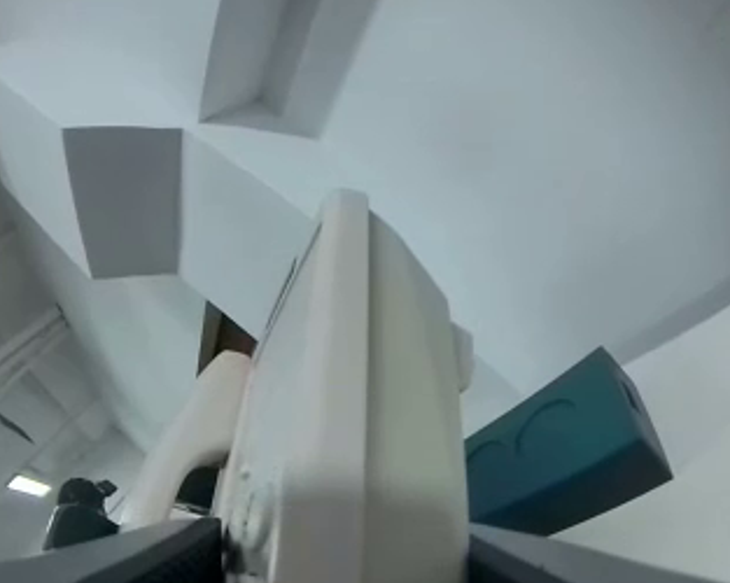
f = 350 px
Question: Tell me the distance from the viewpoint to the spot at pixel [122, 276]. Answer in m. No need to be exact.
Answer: 0.72 meters

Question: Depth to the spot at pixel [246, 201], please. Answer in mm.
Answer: 561 millimeters

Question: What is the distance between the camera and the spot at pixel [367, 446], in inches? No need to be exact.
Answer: 3 inches

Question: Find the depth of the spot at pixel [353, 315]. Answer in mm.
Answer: 86 millimeters

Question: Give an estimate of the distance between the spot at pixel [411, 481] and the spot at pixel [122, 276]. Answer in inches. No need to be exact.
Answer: 34 inches

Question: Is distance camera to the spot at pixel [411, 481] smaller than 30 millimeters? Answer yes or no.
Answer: no

